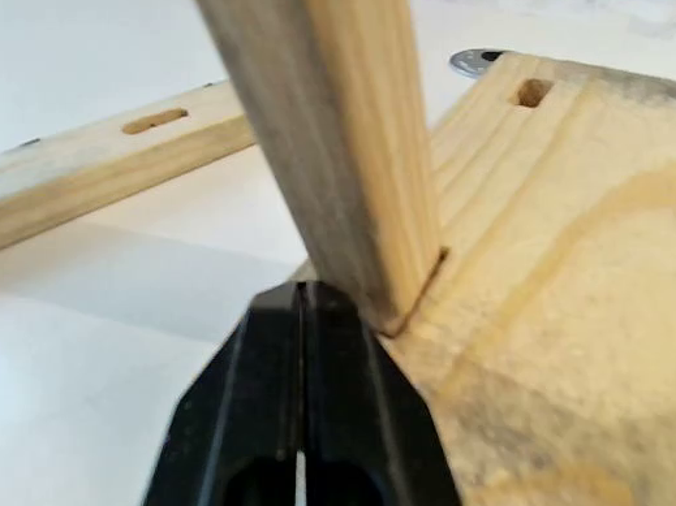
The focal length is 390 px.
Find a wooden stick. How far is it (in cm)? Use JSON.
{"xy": [309, 21], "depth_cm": 5.9}
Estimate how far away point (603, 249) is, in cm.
10.9
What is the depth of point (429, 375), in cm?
9.0
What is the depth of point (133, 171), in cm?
17.5
